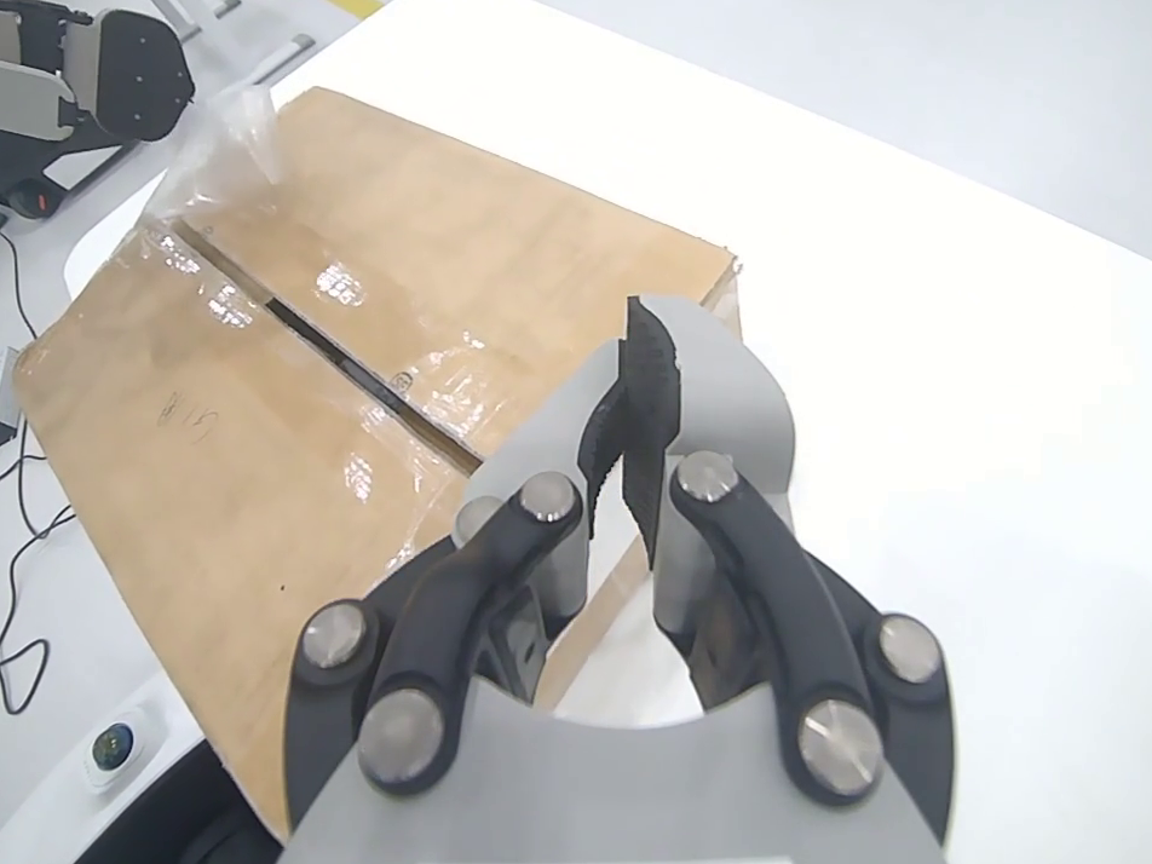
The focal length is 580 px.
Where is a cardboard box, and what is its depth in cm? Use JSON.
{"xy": [265, 407], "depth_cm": 24.0}
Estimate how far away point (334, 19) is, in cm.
201.8
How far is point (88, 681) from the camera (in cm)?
103.3
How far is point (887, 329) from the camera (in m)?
0.366
